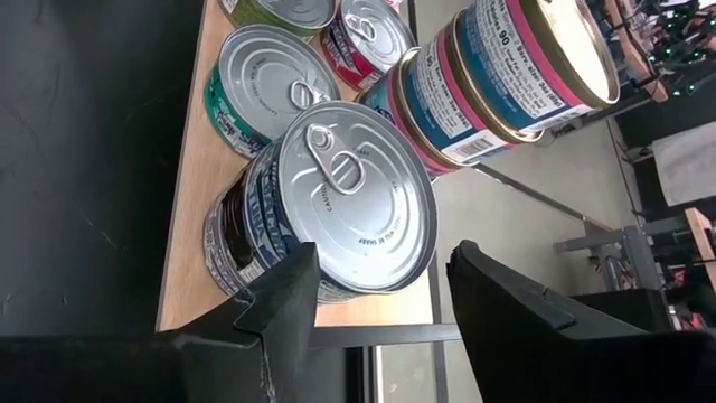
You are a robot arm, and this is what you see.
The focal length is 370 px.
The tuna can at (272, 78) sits 162 mm from the gripper's fingertips.
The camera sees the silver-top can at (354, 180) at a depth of 157 mm.
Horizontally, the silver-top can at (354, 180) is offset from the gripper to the left.
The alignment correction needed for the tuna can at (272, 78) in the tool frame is 63 mm left and 46 mm up.
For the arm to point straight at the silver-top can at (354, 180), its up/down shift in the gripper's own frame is 8 mm up.
